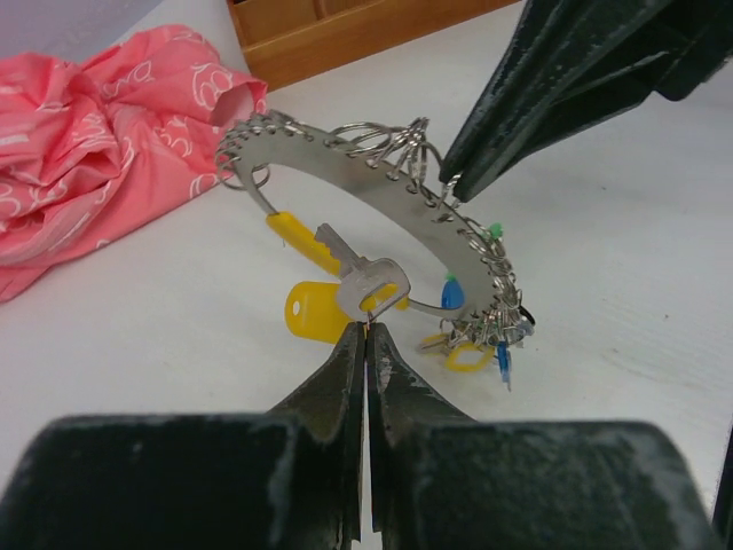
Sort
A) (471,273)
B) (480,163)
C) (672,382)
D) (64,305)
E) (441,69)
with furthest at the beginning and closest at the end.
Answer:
(441,69)
(64,305)
(672,382)
(471,273)
(480,163)

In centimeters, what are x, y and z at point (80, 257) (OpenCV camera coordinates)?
(-24.9, -1.4, 37.6)

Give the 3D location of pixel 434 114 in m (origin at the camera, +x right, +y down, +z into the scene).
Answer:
(0.054, -0.141, 0.394)

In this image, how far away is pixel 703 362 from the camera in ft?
0.840

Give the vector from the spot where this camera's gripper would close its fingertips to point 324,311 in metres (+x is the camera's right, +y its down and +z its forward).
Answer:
(-0.016, -0.006, 0.016)

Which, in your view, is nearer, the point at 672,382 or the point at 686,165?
the point at 672,382

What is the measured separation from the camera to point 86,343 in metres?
0.332

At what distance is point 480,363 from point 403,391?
0.610 ft

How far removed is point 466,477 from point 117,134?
1.452 feet

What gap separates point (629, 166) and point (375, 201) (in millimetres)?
268

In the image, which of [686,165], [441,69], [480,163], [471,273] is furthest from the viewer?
[441,69]

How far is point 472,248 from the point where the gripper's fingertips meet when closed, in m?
0.047

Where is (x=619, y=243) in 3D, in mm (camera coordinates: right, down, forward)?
(167, -21, 302)

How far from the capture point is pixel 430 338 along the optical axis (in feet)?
0.921

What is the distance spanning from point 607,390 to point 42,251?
41.4 cm

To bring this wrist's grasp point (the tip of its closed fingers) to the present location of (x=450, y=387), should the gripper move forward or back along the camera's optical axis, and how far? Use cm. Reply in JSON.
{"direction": "forward", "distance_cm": 12.3}

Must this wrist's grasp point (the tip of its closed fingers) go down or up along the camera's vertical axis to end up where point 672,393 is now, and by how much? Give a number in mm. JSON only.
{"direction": "down", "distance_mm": 48}

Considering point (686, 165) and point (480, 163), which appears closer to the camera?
point (480, 163)

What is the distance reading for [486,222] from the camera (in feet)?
1.077

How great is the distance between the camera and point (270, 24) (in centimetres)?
46.1

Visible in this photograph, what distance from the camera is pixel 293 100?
1.429ft

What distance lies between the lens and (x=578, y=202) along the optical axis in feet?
1.062

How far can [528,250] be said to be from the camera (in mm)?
311

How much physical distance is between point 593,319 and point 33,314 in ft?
1.366

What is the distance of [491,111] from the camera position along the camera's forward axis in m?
0.124

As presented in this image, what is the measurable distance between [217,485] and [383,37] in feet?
1.577
